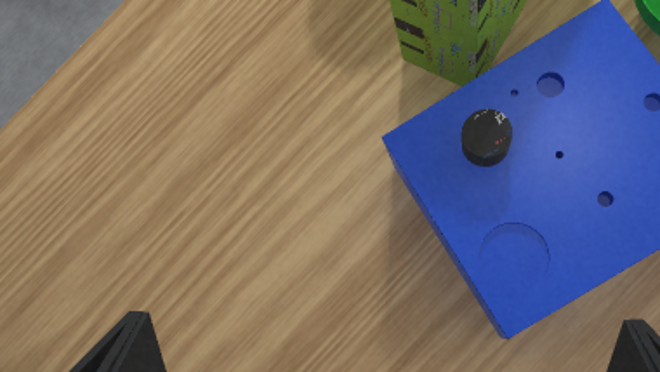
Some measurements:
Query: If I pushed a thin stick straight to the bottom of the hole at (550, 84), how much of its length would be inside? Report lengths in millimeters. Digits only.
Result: 8
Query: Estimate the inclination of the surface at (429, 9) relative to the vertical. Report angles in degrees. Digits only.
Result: 0
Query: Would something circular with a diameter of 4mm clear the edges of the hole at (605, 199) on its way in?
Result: yes
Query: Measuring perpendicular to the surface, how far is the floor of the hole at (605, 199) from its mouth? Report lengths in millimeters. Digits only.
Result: 10
